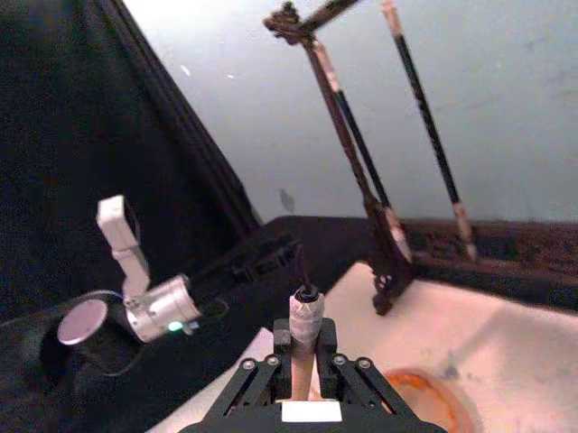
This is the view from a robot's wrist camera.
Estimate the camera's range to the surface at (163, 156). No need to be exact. 98 cm
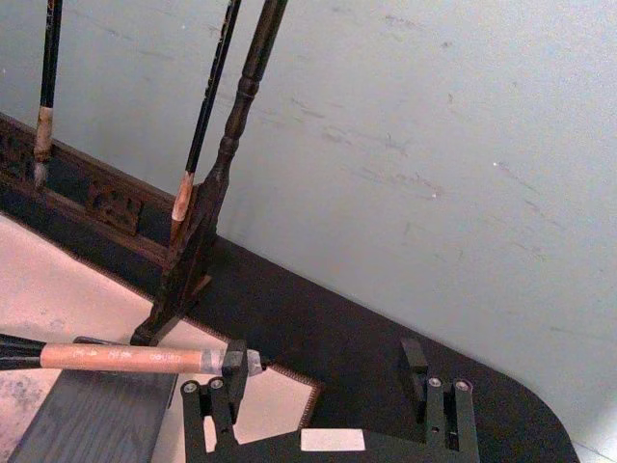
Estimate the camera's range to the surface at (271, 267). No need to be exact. 45 cm
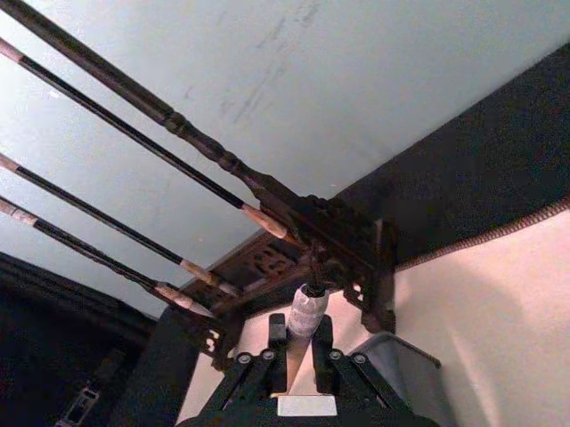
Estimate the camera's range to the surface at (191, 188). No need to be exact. 53 cm
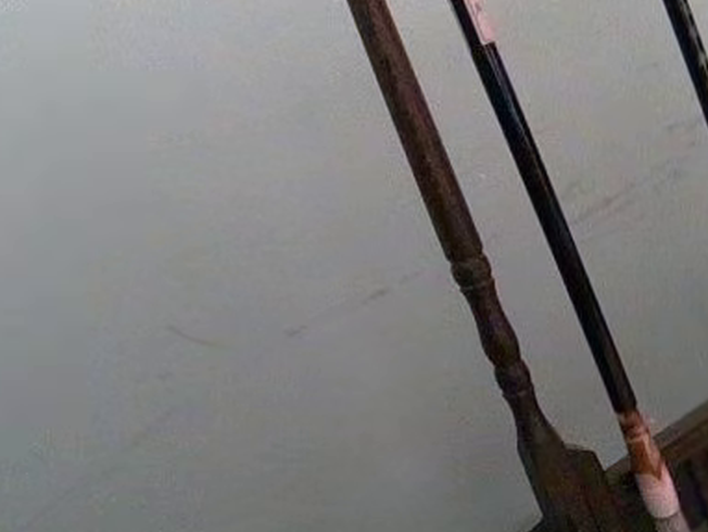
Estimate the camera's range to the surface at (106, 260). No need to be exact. 36 cm
